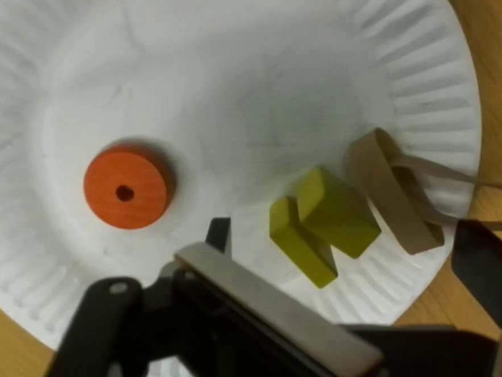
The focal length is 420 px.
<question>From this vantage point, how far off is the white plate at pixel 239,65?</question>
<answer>approximately 17.1 centimetres</answer>
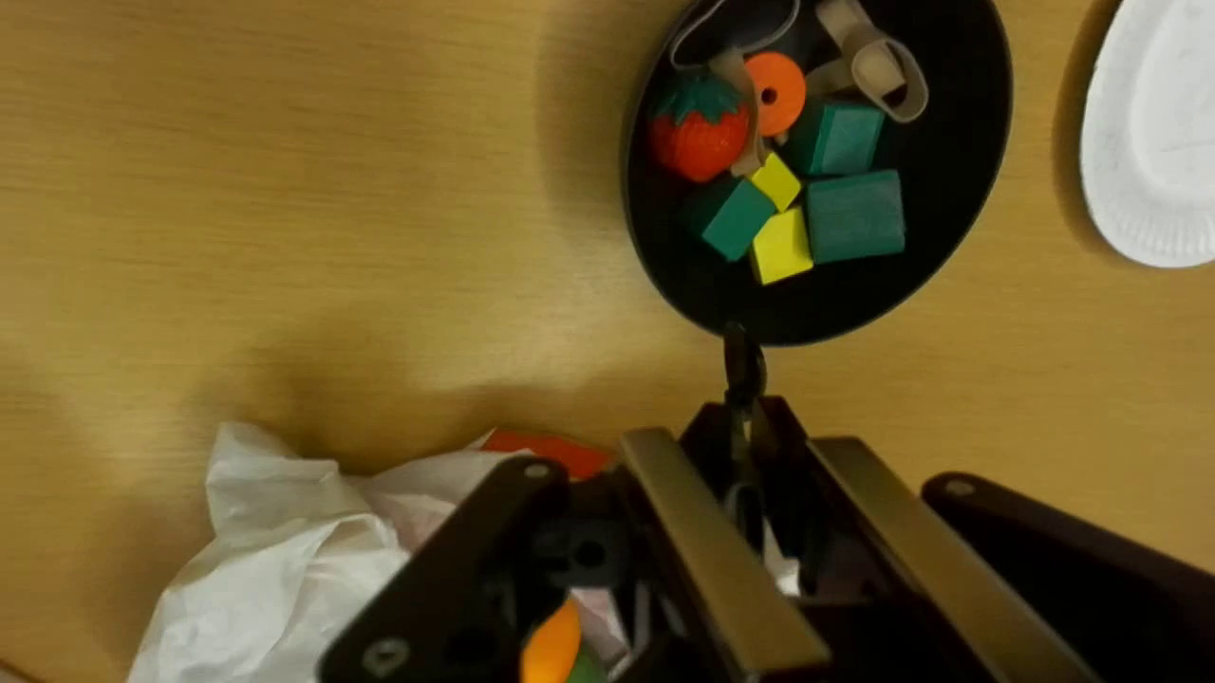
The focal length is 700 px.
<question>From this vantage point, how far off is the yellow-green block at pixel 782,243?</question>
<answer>approximately 33.1 centimetres</answer>
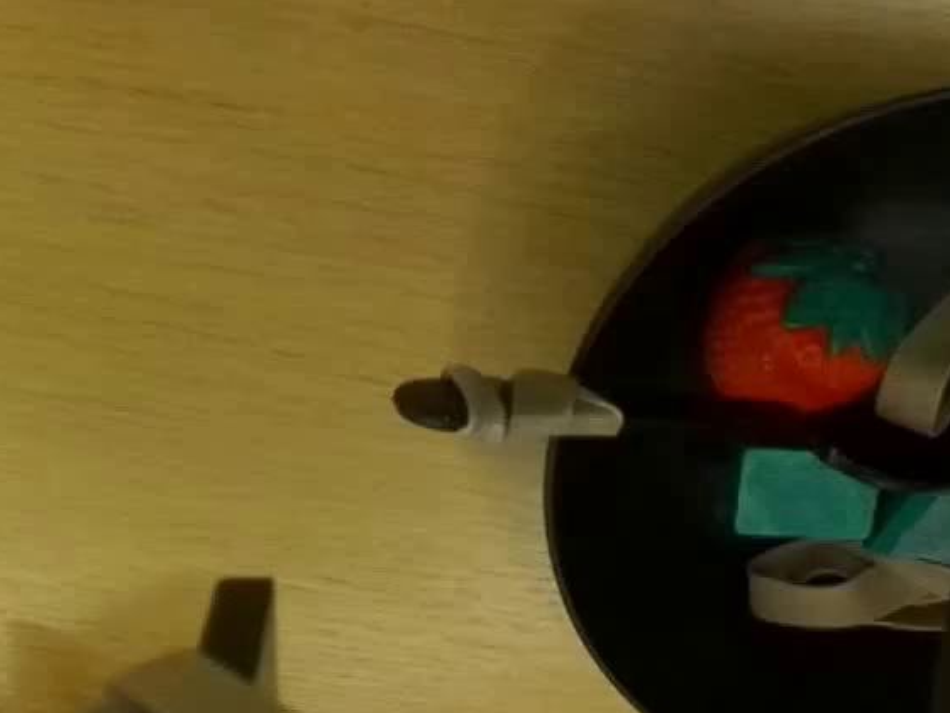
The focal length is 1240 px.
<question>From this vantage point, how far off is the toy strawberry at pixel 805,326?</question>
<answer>approximately 27.1 centimetres</answer>
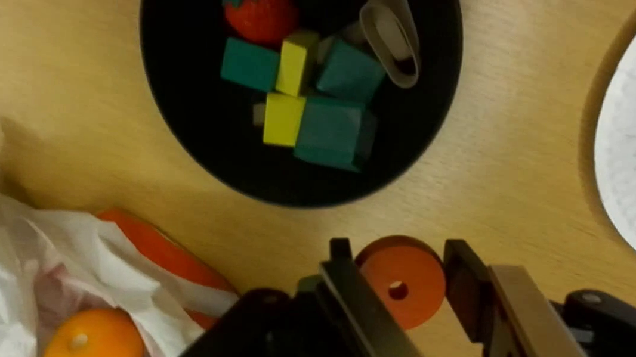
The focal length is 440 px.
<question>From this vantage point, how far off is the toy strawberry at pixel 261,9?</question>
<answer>approximately 24.4 centimetres</answer>
